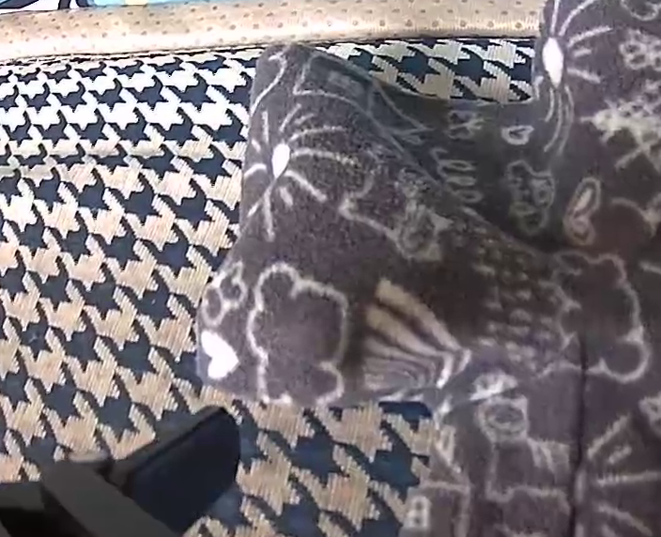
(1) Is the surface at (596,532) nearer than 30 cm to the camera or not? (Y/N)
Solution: Y
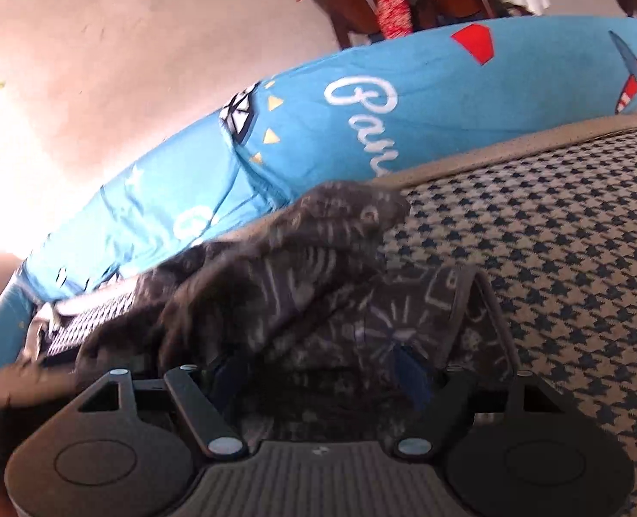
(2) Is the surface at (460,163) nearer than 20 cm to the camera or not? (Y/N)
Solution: N
